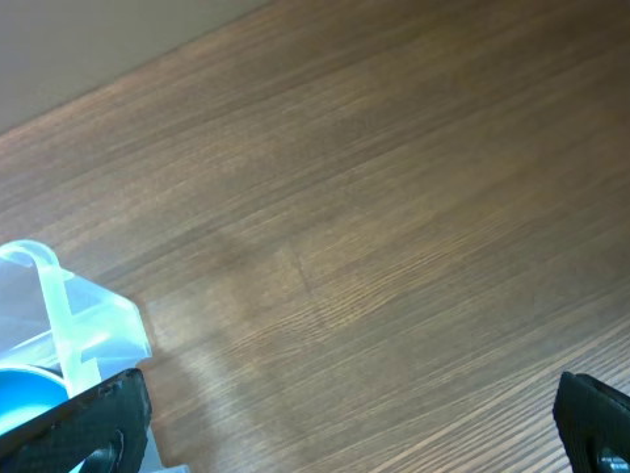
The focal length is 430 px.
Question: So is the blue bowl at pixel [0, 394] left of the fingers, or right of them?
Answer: left

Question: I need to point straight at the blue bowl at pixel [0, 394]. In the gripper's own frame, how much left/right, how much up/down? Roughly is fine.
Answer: left: 12 in, down: 8 in

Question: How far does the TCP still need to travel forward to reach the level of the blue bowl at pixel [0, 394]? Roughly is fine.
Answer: 8 in

